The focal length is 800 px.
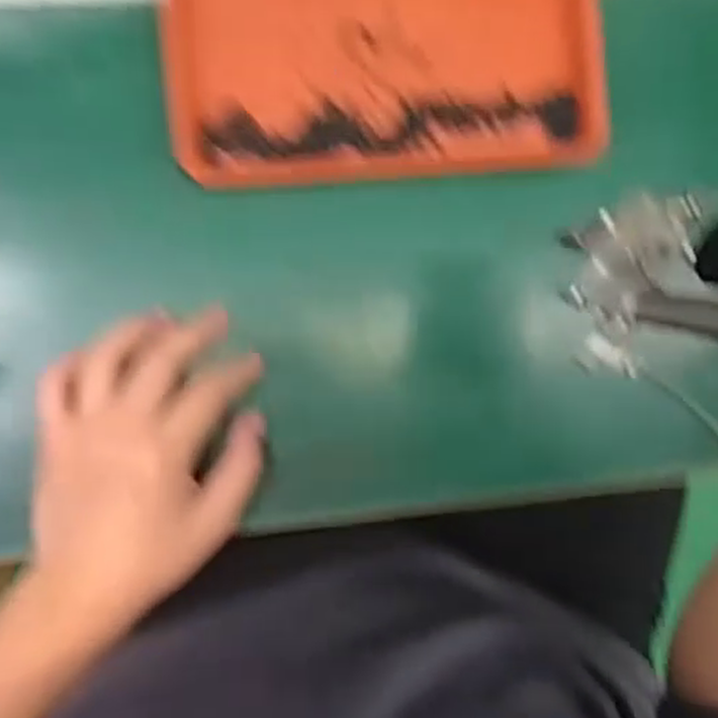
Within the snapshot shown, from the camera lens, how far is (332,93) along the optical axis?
17.77 inches

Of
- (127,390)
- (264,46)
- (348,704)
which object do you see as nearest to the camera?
(348,704)

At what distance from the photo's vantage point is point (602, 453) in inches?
22.04

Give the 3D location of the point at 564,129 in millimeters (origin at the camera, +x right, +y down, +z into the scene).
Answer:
(118, -131, 463)

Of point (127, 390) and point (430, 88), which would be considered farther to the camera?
point (430, 88)

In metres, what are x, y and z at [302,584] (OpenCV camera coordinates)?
(-0.033, 0.133, 0.473)

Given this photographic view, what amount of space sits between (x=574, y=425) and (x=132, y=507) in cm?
31.7

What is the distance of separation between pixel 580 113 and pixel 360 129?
0.13 meters

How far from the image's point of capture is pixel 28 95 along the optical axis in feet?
1.58

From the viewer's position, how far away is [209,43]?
43.7 cm

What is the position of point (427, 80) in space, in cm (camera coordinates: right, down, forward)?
(3.9, -15.8, 45.9)

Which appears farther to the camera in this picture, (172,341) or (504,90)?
(504,90)

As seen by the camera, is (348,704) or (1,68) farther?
(1,68)

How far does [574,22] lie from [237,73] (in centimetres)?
19.0

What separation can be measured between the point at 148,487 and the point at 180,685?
0.10 m

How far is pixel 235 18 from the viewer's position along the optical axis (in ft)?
1.44

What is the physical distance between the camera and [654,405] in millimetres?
539

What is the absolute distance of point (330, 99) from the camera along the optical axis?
45.1 centimetres

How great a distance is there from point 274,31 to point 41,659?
13.56 inches

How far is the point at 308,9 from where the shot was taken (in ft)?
1.47

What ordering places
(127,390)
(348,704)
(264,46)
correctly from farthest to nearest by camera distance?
(264,46) → (127,390) → (348,704)

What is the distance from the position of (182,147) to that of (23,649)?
0.27 meters

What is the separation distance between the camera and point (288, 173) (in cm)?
45.5
